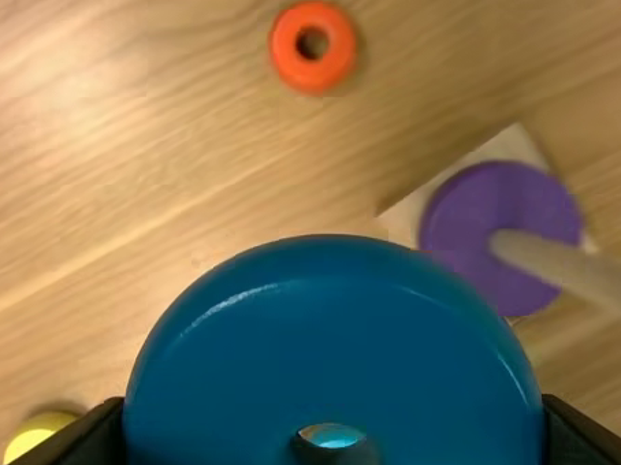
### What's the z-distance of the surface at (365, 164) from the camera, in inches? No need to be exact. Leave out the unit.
11

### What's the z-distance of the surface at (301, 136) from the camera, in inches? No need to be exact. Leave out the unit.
11

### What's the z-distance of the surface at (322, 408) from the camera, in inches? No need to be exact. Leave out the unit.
3

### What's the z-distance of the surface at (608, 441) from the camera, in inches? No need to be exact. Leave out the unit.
3

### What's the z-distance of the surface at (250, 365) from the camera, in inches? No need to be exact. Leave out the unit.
3

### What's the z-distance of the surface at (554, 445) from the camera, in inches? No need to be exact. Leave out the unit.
3

